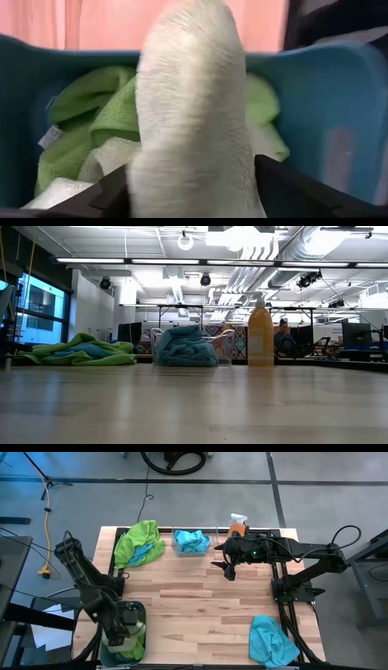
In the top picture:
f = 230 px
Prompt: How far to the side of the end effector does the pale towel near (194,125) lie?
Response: 0.7 centimetres to the left.

